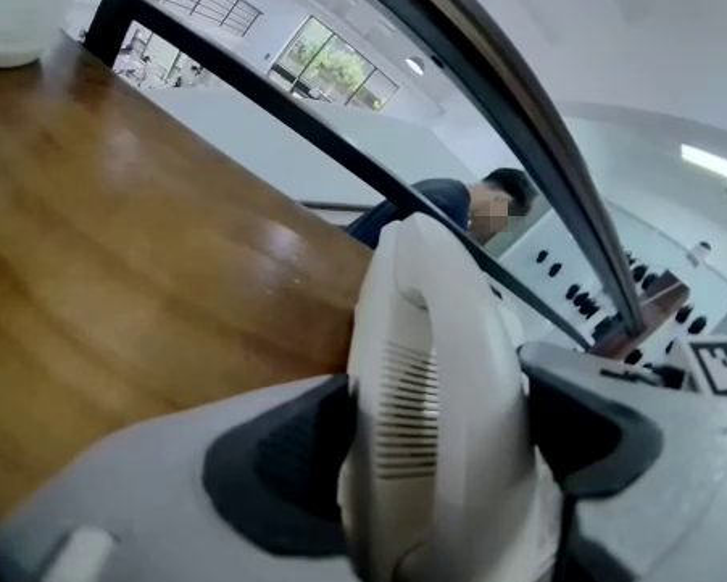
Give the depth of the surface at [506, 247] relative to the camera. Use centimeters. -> Approx. 373.9 cm
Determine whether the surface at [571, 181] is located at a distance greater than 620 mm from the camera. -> No
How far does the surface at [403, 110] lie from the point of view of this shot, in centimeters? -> Approx. 569.6 cm
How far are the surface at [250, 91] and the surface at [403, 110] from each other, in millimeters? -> Approx. 7337 mm
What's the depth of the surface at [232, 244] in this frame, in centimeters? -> Approx. 19.3 cm
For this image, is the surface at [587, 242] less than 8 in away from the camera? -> No
